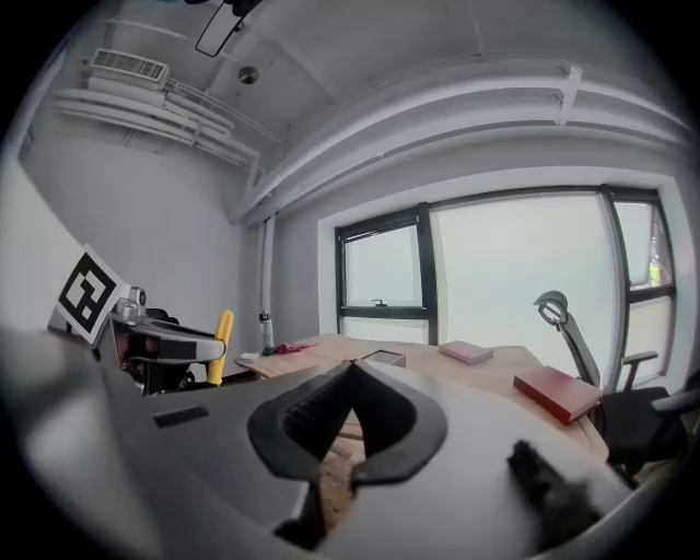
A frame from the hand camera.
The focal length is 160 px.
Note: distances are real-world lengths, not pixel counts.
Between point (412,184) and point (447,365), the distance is 113.4cm.
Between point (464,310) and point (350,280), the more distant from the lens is point (350,280).
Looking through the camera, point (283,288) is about 181.0cm away.
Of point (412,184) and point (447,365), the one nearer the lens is point (447,365).
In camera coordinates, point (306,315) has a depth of 156.3cm.
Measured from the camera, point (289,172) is 108.1cm away.
